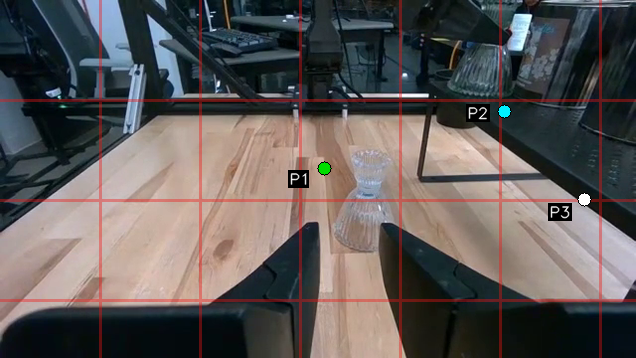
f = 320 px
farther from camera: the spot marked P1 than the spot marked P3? yes
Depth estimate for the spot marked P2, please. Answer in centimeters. 30.3
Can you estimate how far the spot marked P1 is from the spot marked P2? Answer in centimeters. 26.4
